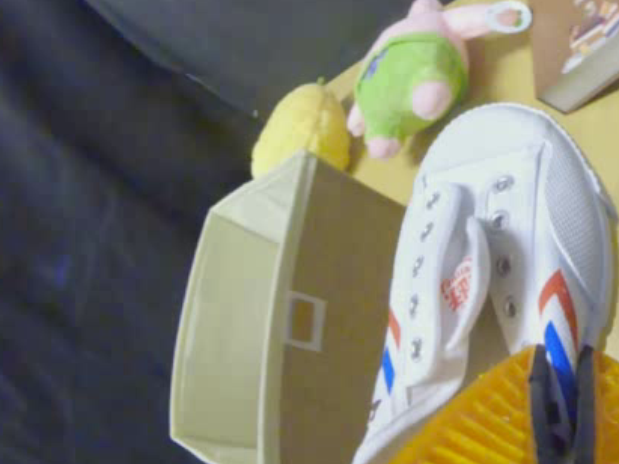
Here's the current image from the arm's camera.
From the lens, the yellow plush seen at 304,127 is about 65.7 centimetres away.
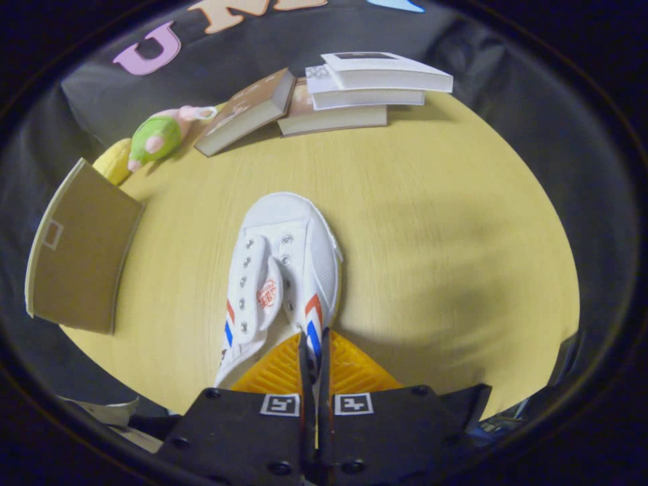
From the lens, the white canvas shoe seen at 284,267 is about 16.7 centimetres away.
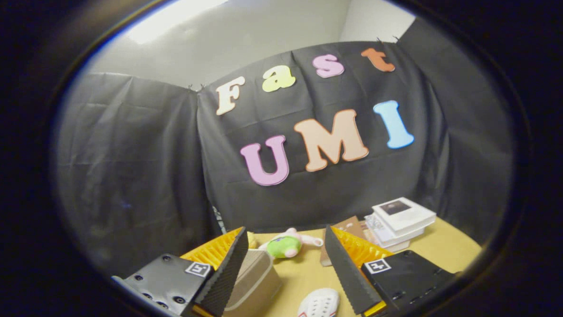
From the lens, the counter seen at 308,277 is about 34.2 centimetres away.
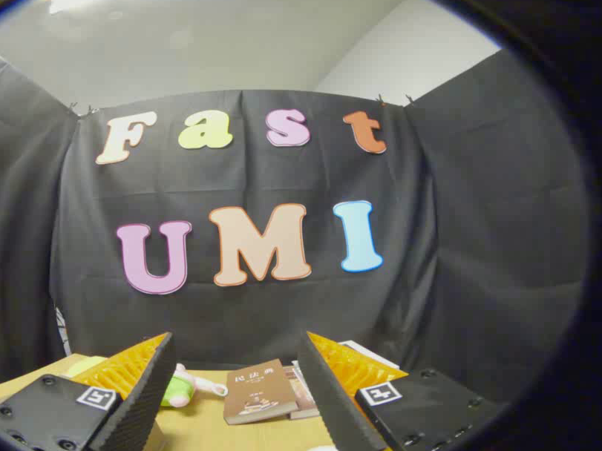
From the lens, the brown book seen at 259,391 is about 44.9 centimetres away.
